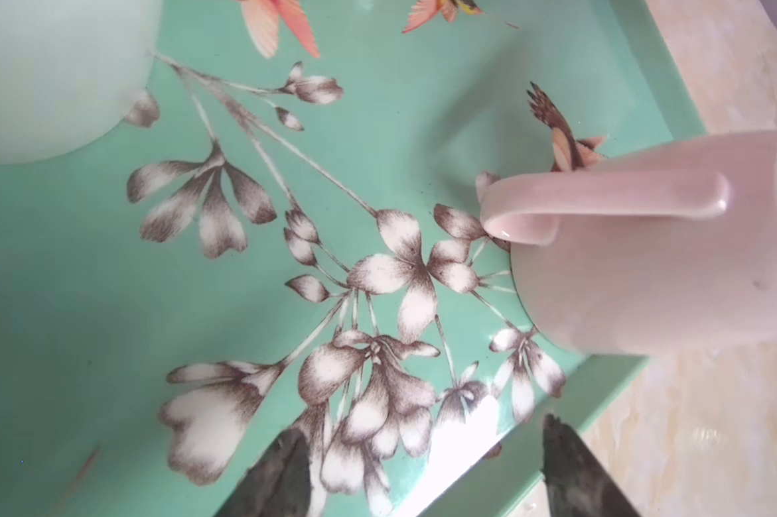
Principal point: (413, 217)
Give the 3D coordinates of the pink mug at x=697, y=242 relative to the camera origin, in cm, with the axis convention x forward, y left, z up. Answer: 14.1, -8.7, -1.1
